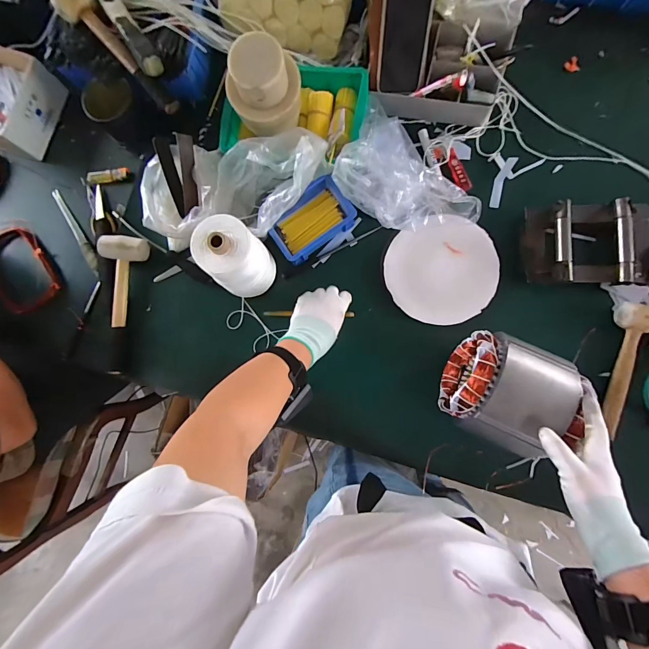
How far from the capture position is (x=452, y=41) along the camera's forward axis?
0.58 meters

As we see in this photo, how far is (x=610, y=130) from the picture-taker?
64.3 centimetres

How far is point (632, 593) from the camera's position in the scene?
309 millimetres

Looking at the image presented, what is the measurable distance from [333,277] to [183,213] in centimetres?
29.8

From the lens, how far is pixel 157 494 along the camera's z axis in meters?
0.21

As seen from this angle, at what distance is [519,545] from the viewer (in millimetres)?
436

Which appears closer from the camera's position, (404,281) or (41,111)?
(404,281)

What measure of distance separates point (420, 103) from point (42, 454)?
48.85 inches

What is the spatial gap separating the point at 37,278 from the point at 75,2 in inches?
18.91

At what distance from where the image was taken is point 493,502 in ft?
4.34

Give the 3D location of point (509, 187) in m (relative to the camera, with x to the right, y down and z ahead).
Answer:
(0.343, -0.252, 0.628)

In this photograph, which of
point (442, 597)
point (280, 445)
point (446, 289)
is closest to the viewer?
point (442, 597)

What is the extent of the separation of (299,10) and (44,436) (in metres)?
1.14

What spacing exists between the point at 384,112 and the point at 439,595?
0.69 m

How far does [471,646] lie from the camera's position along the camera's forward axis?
17.1 cm

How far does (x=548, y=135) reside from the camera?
631mm

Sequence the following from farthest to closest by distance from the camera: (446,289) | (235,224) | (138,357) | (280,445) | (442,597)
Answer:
(280,445) → (138,357) → (446,289) → (235,224) → (442,597)

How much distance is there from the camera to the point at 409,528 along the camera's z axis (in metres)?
0.34

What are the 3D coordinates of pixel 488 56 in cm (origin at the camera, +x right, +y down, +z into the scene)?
(26.5, -43.3, 55.2)

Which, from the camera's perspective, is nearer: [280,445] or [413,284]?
[413,284]

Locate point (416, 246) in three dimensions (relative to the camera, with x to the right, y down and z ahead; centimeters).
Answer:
(17.0, -14.3, 62.7)

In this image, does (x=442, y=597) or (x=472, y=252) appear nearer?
(x=442, y=597)

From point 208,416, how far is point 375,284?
0.41 m
